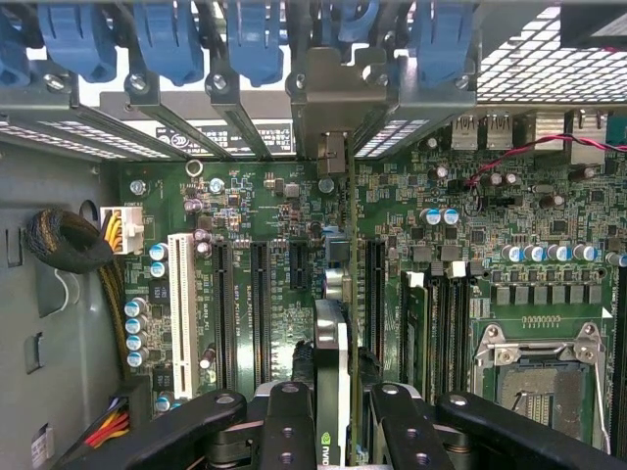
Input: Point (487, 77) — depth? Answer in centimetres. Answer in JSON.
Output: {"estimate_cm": 13.9}
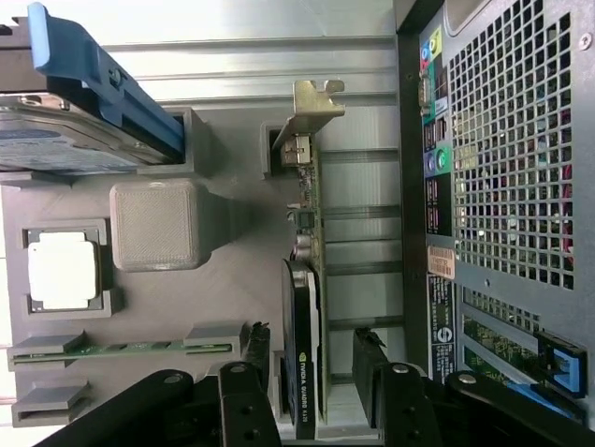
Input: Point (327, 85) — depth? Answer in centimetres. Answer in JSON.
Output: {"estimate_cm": 13.4}
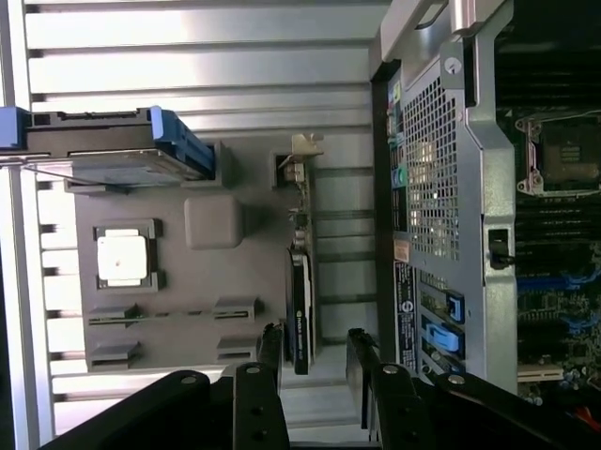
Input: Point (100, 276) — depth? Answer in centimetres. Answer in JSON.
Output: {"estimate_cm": 31.7}
